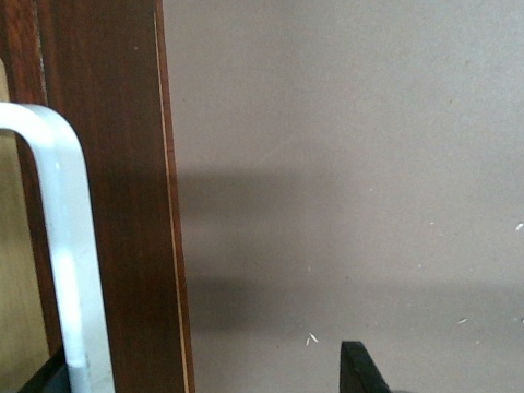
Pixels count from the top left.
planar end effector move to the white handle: left: 43 mm, then up: 83 mm
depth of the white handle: 119 mm
